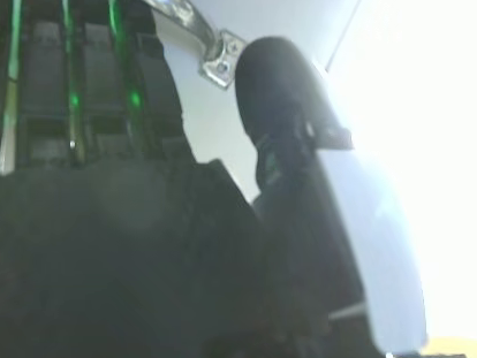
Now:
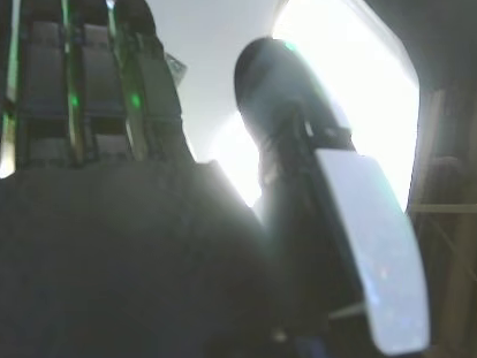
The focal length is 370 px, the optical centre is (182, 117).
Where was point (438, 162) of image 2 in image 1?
out of view
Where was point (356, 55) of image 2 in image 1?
out of view
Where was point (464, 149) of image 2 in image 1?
out of view
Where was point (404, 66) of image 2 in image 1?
out of view
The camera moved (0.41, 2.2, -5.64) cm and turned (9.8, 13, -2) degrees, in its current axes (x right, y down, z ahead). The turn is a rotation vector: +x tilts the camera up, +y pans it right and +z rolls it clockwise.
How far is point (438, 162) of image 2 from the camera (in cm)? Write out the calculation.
In image 1: out of view, so can't triangulate
Depth by eye ≈ 257.2 cm
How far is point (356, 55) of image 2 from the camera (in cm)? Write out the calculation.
In image 1: out of view, so can't triangulate
Depth by eye ≈ 71.7 cm
